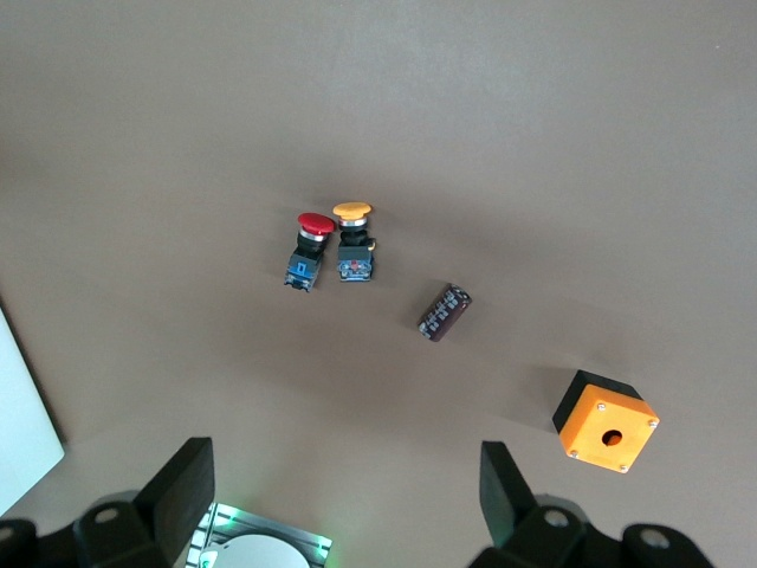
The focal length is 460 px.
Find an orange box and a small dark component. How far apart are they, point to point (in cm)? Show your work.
Orange box: pixel (605, 421), depth ≈ 48.2 cm
Small dark component: pixel (445, 311), depth ≈ 49.1 cm
Gap across the image ≈ 20.5 cm
Depth gap = 49.1 − 48.2 = 0.9 cm
Total distance = √(gap across the image² + depth gap²) = √(20.5² + 0.9²) = 20.5 cm
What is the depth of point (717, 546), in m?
0.606
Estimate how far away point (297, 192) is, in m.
0.487
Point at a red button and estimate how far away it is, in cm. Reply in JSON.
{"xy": [308, 249], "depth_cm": 47.5}
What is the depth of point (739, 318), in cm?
49.6
